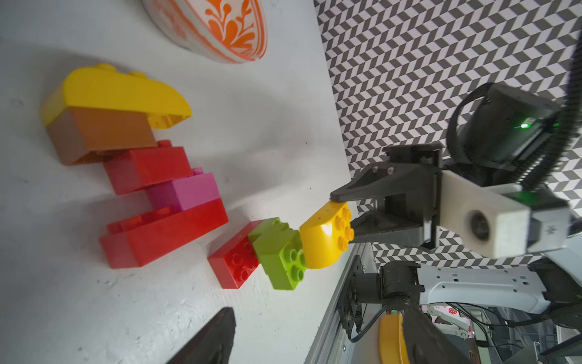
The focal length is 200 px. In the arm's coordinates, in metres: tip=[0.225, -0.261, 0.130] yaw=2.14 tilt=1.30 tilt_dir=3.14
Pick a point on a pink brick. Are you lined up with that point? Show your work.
Pink brick: at (182, 193)
Going straight down, the gripper lands at: (165, 310)
Error right in the image ≈ -0.028 m (as if seen from straight overhead; perspective puts the point's pixel right of the landing spot)
Error up in the image ≈ 0.063 m
Image right, in the arm's axes = (cos(yaw), sin(yaw)) = (cos(2.14), sin(2.14)) = (-0.539, 0.842)
Image up, in the arm's axes = (-sin(yaw), cos(yaw)) = (-0.842, -0.539)
Move = error right × image right + error up × image up = -0.028 × (-0.539, 0.842) + 0.063 × (-0.842, -0.539) = (-0.038, -0.058) m
New position = tip + move = (0.225, -0.261) + (-0.038, -0.058) = (0.187, -0.319) m
Distance to move = √((-0.038)² + (-0.058)²) = 0.069 m
Lined up (within 0.02 m)? 0.069 ≥ 0.02, so no
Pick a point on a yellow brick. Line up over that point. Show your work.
Yellow brick: at (326, 231)
Going straight down, the gripper lands at: (165, 310)
Error right in the image ≈ 0.034 m
Error up in the image ≈ 0.046 m
Image right, in the arm's axes = (cos(yaw), sin(yaw)) = (cos(2.14), sin(2.14)) = (-0.539, 0.842)
Image up, in the arm's axes = (-sin(yaw), cos(yaw)) = (-0.842, -0.539)
Move = error right × image right + error up × image up = 0.034 × (-0.539, 0.842) + 0.046 × (-0.842, -0.539) = (-0.057, 0.004) m
New position = tip + move = (0.225, -0.261) + (-0.057, 0.004) = (0.168, -0.257) m
Distance to move = √((-0.057)² + 0.004²) = 0.057 m
Lined up already (within 0.02 m)? 0.057 ≥ 0.02, so no
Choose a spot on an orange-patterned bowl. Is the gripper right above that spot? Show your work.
Orange-patterned bowl: at (219, 28)
Going straight down, the gripper lands at: (165, 310)
Error right in the image ≈ -0.041 m (as if seen from straight overhead; perspective puts the point's pixel right of the landing spot)
Error up in the image ≈ 0.229 m
Image right, in the arm's axes = (cos(yaw), sin(yaw)) = (cos(2.14), sin(2.14)) = (-0.539, 0.842)
Image up, in the arm's axes = (-sin(yaw), cos(yaw)) = (-0.842, -0.539)
Move = error right × image right + error up × image up = -0.041 × (-0.539, 0.842) + 0.229 × (-0.842, -0.539) = (-0.171, -0.158) m
New position = tip + move = (0.225, -0.261) + (-0.171, -0.158) = (0.054, -0.419) m
Distance to move = √((-0.171)² + (-0.158)²) = 0.233 m
Lined up (within 0.02 m)? 0.233 ≥ 0.02, so no
